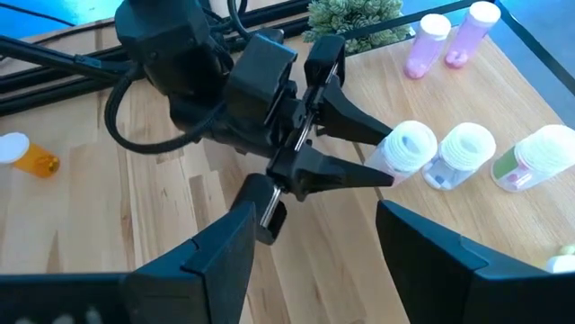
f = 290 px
Going sideways, which direction moves the gripper toward the pink bottle at (483, 13): right or left?
Answer:
right
Toward which side of the image, left or right, must the white-capped medicine bottle at (406, 149) move to be horizontally centred?
Answer:
left
Starting from the white-capped medicine bottle at (406, 149), which way in the image do you go to reach the pink bottle at (483, 13): up or down?
Answer:
up
